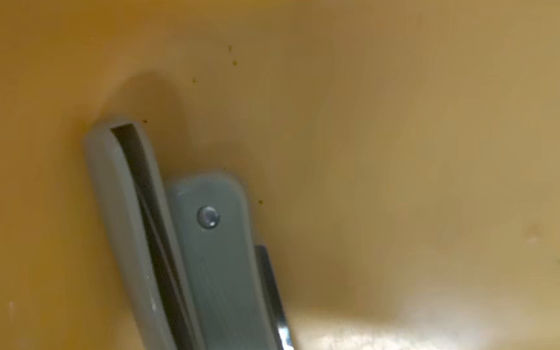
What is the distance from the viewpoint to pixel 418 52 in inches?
4.69

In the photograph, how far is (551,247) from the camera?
12.8 cm

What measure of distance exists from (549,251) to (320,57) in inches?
3.39

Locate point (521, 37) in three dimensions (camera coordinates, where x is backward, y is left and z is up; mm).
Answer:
(-114, -64, 34)

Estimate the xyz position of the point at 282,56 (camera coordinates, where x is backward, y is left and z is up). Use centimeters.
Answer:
(-12.5, -0.1, 3.2)

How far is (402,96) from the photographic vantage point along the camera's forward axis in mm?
124

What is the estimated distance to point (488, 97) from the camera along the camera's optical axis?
11.9 cm

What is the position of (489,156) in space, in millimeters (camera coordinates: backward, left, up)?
(-123, -59, 5)

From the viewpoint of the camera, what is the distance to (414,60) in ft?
0.394

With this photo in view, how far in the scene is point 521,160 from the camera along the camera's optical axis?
123 millimetres

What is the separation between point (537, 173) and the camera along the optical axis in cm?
12.3

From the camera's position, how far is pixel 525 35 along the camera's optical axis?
0.373ft

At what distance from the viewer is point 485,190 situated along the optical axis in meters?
0.126
